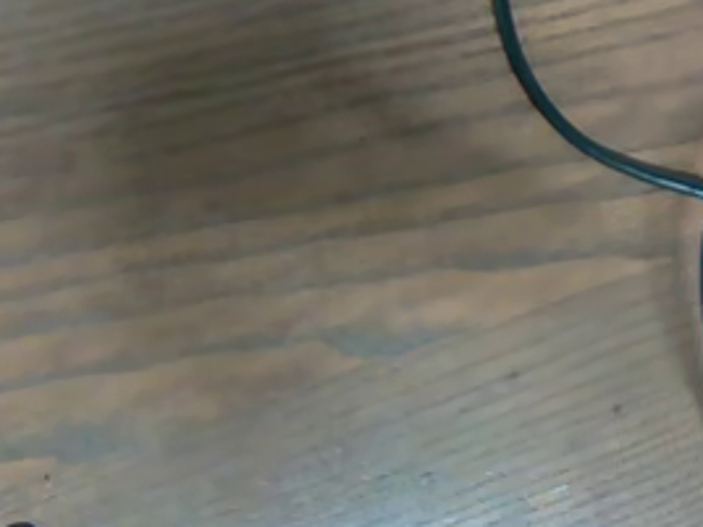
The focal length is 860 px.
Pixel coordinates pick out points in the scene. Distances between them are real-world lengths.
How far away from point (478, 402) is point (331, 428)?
0.140 ft

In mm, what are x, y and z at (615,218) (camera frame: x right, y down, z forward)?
(81, -14, 256)

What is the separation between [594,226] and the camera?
0.255m

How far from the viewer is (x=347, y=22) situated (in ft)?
0.862

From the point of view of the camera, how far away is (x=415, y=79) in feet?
0.855

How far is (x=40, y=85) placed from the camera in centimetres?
25.6

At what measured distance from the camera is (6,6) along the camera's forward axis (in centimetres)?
25.9

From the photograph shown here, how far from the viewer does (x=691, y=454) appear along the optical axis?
0.801 ft

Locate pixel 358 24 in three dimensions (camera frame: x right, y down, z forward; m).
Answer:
(0.003, -0.073, 0.263)

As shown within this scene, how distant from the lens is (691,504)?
0.793ft

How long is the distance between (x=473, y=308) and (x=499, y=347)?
0.014 m

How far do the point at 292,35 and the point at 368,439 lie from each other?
0.122 metres

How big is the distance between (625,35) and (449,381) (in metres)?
0.125

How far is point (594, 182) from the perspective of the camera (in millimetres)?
257

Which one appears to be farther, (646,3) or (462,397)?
(646,3)

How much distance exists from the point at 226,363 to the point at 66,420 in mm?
45

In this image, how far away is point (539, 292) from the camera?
0.251 m

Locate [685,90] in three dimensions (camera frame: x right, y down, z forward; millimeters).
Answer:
(107, -56, 264)

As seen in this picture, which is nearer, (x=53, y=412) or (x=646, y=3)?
(x=53, y=412)

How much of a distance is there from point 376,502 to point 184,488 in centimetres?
5.2
